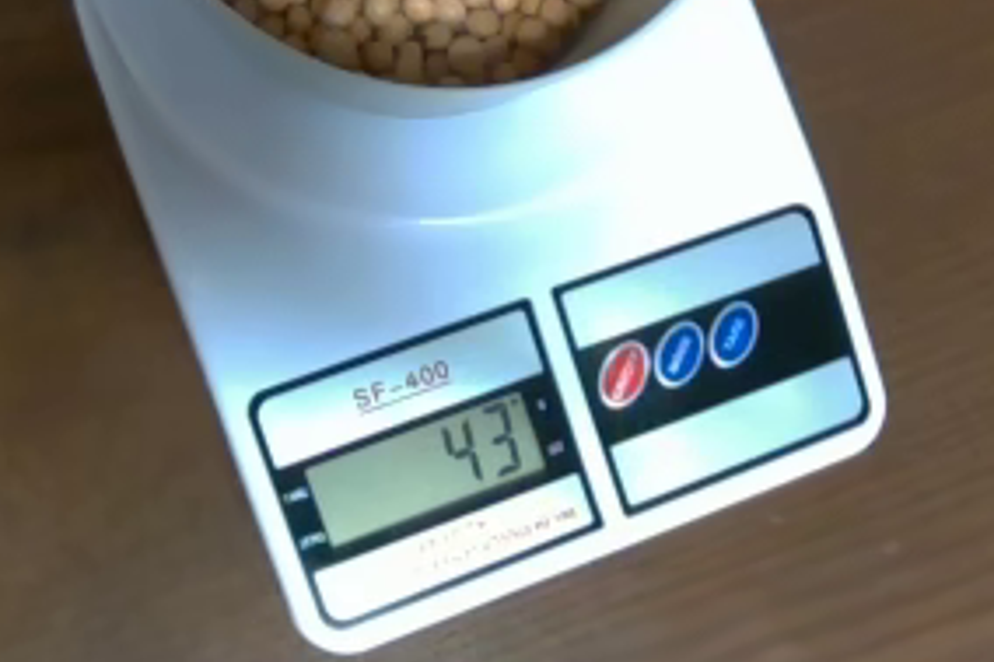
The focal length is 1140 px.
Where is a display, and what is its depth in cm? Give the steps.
Pixel: (463, 453)
Opposite edges: (320, 508), (533, 427)
Span in pixels = sqrt((533 - 320)^2 + (508 - 427)^2) = 228 px
Real span ≈ 5.1 cm
Depth = focal length * real span / span in pixels = 1140 * 5.1 / 228 = 25.5 cm
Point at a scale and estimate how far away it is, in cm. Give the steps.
Pixel: (516, 295)
Opposite edges: (163, 252), (765, 35)
Span in pixels = sqrt((765 - 163)^2 + (252 - 35)^2) = 640 px
Real span ≈ 15.1 cm
Depth = focal length * real span / span in pixels = 1140 * 15.1 / 640 = 26.9 cm
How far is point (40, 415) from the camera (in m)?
0.261
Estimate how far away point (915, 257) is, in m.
0.299
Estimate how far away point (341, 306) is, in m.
0.250
